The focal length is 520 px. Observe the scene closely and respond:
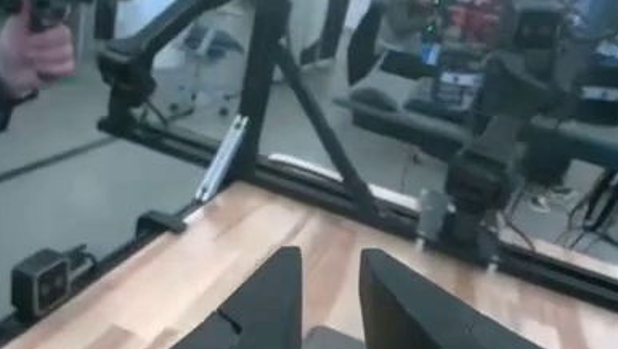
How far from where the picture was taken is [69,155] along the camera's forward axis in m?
2.715

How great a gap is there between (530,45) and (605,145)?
0.788 metres

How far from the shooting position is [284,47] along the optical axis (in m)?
0.784

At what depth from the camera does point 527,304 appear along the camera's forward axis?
0.706 metres

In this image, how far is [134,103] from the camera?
900 millimetres

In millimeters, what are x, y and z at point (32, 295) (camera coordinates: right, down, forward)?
(-242, 105, 441)

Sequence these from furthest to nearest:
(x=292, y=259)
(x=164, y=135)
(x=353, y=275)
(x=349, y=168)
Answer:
(x=164, y=135) → (x=349, y=168) → (x=353, y=275) → (x=292, y=259)

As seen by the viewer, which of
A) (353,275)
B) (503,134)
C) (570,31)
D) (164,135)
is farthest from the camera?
(164,135)

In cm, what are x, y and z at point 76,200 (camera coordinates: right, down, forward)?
(-106.3, 11.8, 231.6)

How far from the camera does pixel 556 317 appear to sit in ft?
2.276

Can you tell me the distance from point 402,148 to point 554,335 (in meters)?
0.657

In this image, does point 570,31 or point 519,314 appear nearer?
point 570,31

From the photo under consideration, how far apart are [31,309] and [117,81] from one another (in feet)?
1.702

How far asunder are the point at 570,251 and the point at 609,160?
430 millimetres

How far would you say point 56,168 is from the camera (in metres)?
2.546

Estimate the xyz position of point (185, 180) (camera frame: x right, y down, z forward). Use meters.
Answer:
(-0.198, 0.010, 0.824)

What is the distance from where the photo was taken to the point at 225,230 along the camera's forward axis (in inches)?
27.53

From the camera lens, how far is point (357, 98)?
1349 millimetres

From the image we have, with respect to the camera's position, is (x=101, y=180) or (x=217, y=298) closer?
(x=217, y=298)

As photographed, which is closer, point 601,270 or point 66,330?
point 66,330

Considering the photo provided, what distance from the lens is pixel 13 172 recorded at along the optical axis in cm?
241.4

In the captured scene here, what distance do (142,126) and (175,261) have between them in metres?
0.408

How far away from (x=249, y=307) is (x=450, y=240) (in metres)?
0.752
